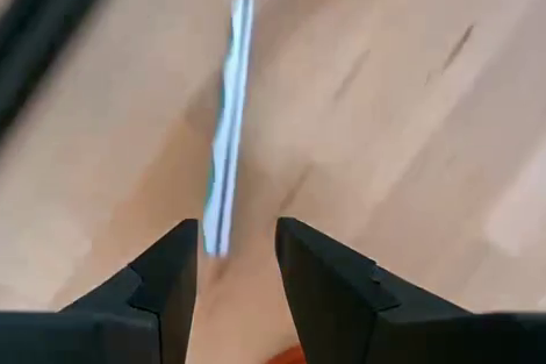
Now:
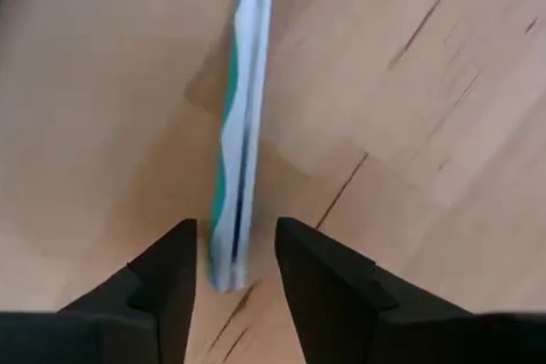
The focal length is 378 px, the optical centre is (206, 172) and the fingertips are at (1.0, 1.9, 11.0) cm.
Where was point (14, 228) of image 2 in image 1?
[57, 206]
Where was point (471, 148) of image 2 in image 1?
[390, 163]
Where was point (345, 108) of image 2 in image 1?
[300, 131]
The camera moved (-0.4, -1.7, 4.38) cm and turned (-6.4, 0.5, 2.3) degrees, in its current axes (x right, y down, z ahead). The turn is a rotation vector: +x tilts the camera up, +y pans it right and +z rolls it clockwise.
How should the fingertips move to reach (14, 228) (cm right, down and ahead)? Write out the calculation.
Match in image 1: (57, 206)
Lens distortion: small
Without the rotation = (57, 206) rotated by (6.4, -0.5, -2.3) degrees = (55, 170)
Shift in y = 170 - 228 = -58 px
Pixels from centre = 170 - 172 = -2 px
Depth = (focal length * move down - pixels from centre * move ahead) / shift = (378 * (-1.7) - (-2) * 4.38) / (-58) = (-642.6 - (-8.76)) / (-58) = -633.84 / (-58) = 10.9 cm
Right of the camera = (x - centre x) * depth / focal length = (14 - 206) * 10.9 / 378 = -5.5 cm
Down from the camera = (y - centre y) * depth / focal length = (228 - 172) * 10.9 / 378 = 1.6 cm
Offset = (right, down, depth) - fingertips = (-5.5, 1.6, 10.9) - (1.0, 1.9, 11.0) = (-6.5, -0.3, -0.1) cm
If I closed now, would that point be between the fingertips? no
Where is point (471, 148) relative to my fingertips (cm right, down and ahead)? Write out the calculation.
Match in image 1: (390, 163)
Lens distortion: small
Without the rotation = (390, 163) rotated by (6.4, -0.5, -2.3) degrees = (386, 113)
Shift in x = 386 - 471 = -85 px
Pixels from centre = 386 - 206 = 180 px
Depth = (focal length * move right - pixels from centre * move ahead) / shift = (378 * (-0.4) - 180 * 4.38) / (-85) = (-151.2 - 788.4) / (-85) = -939.6 / (-85) = 11.1 cm
Right of the camera = (x - centre x) * depth / focal length = (471 - 206) * 11.1 / 378 = 7.8 cm
Down from the camera = (y - centre y) * depth / focal length = (148 - 172) * 11.1 / 378 = -0.7 cm
Offset = (right, down, depth) - fingertips = (7.8, -0.7, 11.1) - (1.0, 1.9, 11.0) = (6.8, -2.6, 0.1) cm
If I closed now, would that point be between the fingertips? no
